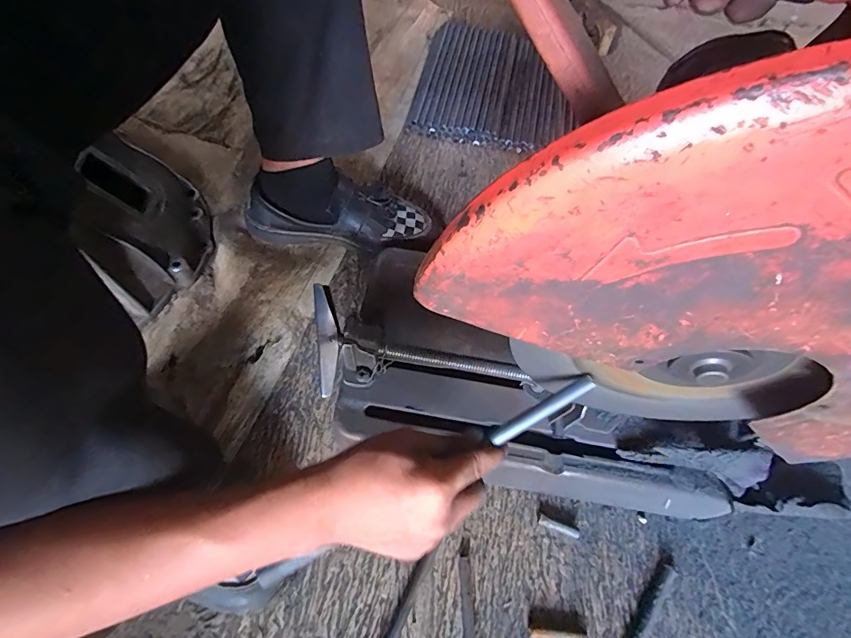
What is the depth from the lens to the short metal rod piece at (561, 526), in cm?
49.2
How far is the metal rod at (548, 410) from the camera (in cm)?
33.2
